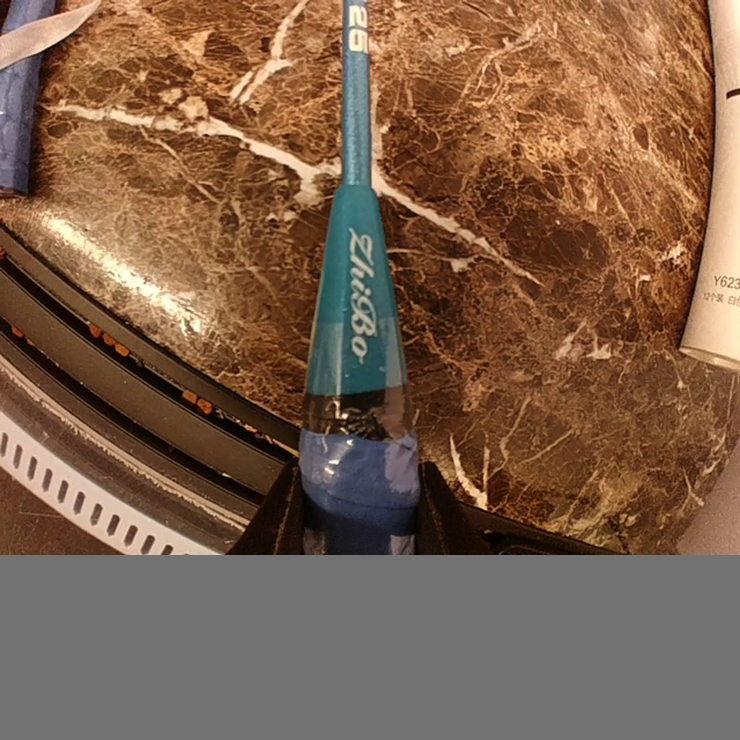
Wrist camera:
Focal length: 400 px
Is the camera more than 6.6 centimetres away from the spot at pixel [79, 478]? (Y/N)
Y
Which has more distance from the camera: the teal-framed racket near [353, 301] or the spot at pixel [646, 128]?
The spot at pixel [646, 128].
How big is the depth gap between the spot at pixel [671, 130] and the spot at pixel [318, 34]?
My estimate is 3.5 centimetres.
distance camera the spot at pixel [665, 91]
Its depth is about 19.4 centimetres.
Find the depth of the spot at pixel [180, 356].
That's 16.0 centimetres.
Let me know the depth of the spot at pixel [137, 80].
Close to 15.0 centimetres.
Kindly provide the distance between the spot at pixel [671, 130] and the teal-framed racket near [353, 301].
26.4 centimetres or so.
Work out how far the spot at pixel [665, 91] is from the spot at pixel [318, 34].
~23.2 centimetres
